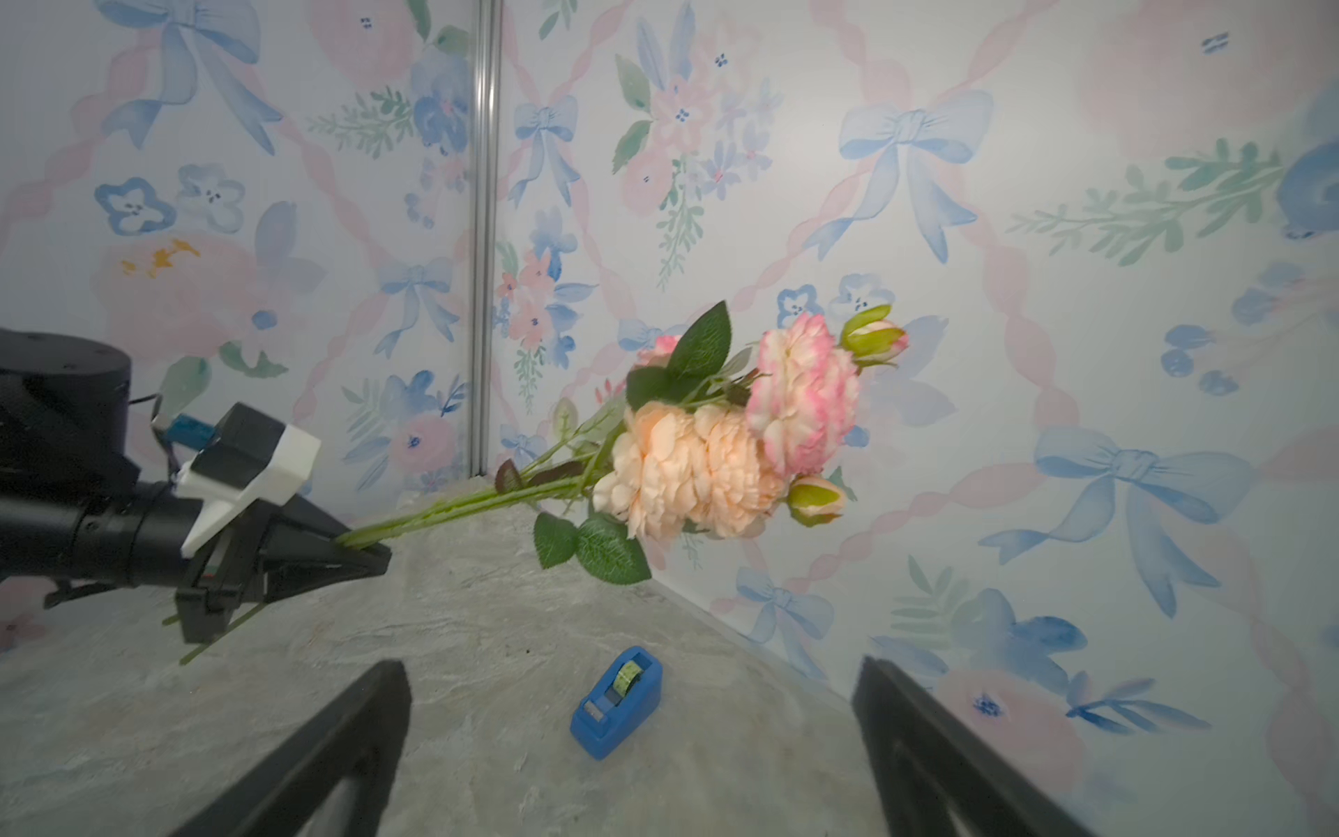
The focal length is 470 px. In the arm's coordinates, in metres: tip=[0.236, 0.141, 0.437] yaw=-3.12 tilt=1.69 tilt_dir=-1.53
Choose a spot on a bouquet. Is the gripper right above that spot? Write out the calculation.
Bouquet: at (713, 443)
Where the gripper would land: below the image
Error right in the image ≈ 0.033 m
Error up in the image ≈ 0.132 m
Image right, in the arm's axes = (cos(yaw), sin(yaw)) = (cos(-3.12), sin(-3.12)) = (-1.000, -0.022)
Image up, in the arm's axes = (-sin(yaw), cos(yaw)) = (0.022, -1.000)
Move = error right · image right + error up · image up = 0.033 · (-1.000, -0.022) + 0.132 · (0.022, -1.000) = (-0.030, -0.133) m
Target = tip + move = (0.236, 0.141) + (-0.030, -0.133) = (0.206, 0.008) m
Length of the move = √((-0.030)² + (-0.133)²) = 0.136 m
Lined up (within 0.02 m)? 0.136 ≥ 0.02, so no
